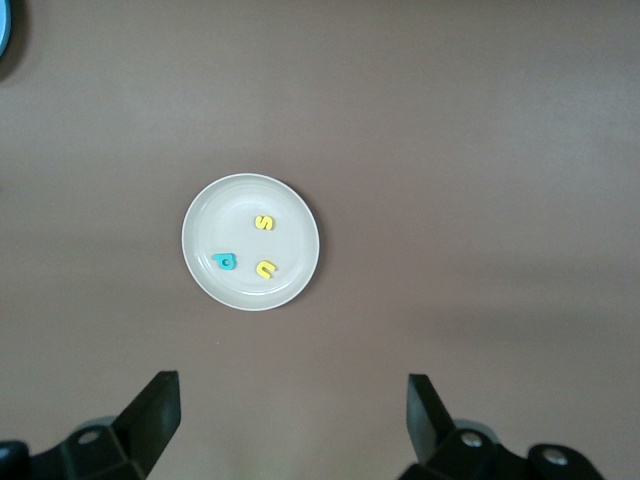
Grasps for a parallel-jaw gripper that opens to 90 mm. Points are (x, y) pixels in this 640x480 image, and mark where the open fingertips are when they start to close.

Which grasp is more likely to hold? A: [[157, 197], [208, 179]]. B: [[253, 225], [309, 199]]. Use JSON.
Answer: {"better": "B", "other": "slips"}

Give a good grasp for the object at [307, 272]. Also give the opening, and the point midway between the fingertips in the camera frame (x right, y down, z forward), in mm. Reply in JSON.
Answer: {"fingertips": [[260, 236], [313, 206]], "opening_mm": 90, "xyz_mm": [-51, -29, 557]}

